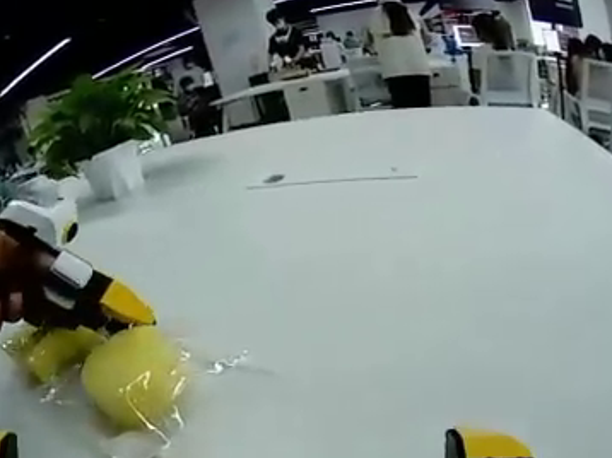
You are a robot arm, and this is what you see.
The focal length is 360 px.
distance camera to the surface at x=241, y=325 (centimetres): 30.4
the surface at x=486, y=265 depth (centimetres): 31.6
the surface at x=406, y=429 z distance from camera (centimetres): 18.8
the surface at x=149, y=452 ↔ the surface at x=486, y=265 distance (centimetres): 32.4
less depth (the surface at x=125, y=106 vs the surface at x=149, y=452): surface at x=149, y=452
